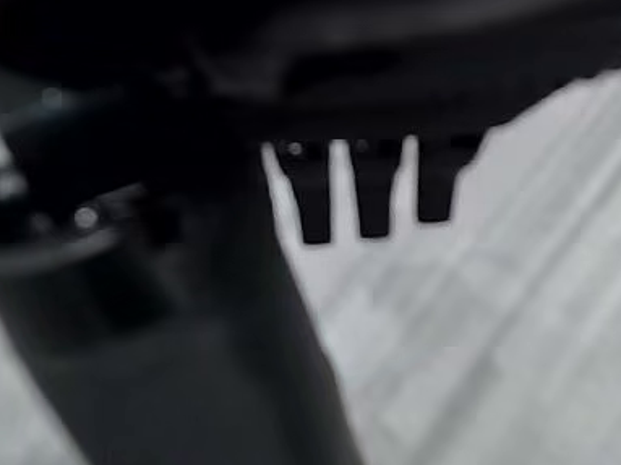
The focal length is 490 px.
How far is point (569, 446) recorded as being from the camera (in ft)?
1.716

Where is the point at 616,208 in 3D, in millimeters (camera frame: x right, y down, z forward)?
(388, -31, 580)

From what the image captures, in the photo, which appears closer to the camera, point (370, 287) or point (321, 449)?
point (321, 449)

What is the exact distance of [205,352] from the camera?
6.3cm

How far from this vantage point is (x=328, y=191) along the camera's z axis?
10.9cm

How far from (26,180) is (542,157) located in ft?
2.077

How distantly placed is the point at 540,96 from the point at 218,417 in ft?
0.198

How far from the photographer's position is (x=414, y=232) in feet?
1.906

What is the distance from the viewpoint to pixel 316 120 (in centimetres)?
6.5

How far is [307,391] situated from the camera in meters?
0.073

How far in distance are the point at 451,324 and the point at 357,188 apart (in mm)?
480

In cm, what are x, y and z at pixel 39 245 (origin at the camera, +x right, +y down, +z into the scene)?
(-3.0, 0.1, 5.9)

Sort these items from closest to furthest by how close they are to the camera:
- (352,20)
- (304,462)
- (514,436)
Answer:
(352,20)
(304,462)
(514,436)

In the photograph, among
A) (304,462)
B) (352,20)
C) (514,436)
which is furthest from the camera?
(514,436)

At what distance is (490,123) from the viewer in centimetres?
6.9

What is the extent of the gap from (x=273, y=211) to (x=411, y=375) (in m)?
0.515

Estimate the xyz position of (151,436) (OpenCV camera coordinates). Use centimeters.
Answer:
(-2.0, 2.6, 6.6)

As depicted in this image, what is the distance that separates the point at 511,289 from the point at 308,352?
54.7 cm

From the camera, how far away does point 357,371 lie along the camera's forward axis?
54.8 cm

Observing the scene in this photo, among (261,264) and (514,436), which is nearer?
(261,264)

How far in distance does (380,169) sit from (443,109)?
0.047 meters

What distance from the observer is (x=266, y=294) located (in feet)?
0.225
